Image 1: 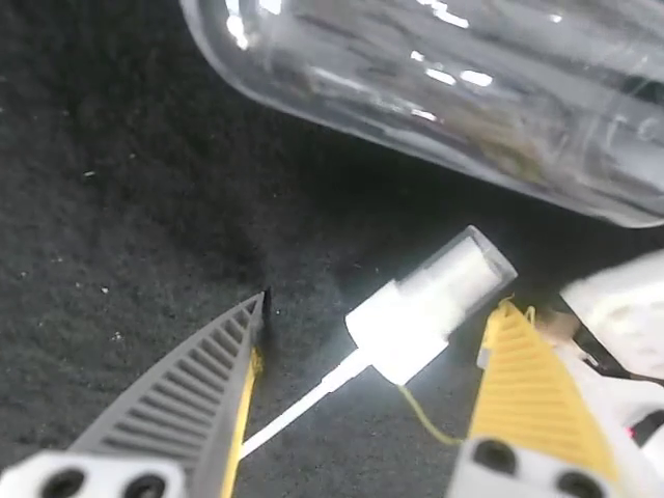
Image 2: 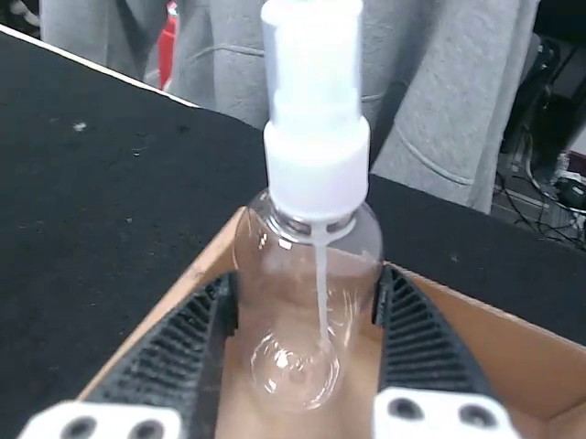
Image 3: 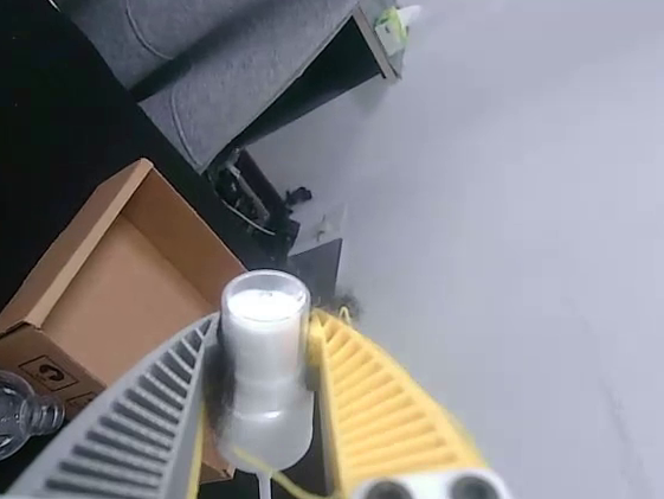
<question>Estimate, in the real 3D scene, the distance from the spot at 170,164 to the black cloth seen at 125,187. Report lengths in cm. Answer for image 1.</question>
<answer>Roughly 1.4 centimeters.</answer>
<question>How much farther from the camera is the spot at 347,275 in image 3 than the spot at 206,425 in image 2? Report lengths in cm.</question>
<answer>125.3 centimeters.</answer>
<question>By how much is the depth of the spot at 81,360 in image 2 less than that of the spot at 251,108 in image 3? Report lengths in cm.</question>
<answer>42.7 centimeters.</answer>
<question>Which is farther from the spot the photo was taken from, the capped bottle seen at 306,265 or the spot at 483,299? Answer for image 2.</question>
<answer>The spot at 483,299.</answer>
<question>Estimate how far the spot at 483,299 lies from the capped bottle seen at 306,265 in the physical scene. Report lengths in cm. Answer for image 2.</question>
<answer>Roughly 14.6 centimeters.</answer>
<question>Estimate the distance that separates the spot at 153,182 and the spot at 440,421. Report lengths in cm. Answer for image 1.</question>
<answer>Roughly 12.2 centimeters.</answer>
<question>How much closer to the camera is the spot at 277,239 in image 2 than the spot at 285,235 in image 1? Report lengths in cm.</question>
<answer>2.8 centimeters.</answer>
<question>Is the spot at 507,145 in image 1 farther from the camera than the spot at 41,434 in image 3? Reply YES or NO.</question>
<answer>NO.</answer>
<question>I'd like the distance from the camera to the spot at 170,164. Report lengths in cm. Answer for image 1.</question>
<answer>Roughly 12.4 centimeters.</answer>
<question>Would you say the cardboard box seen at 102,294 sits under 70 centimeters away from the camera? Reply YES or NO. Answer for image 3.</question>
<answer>YES.</answer>
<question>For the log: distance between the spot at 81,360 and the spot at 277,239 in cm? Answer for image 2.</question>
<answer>Roughly 12.8 centimeters.</answer>
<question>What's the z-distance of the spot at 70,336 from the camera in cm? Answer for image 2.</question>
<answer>Roughly 18.7 centimeters.</answer>
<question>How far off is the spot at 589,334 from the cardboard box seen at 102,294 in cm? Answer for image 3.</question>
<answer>Roughly 71.2 centimeters.</answer>
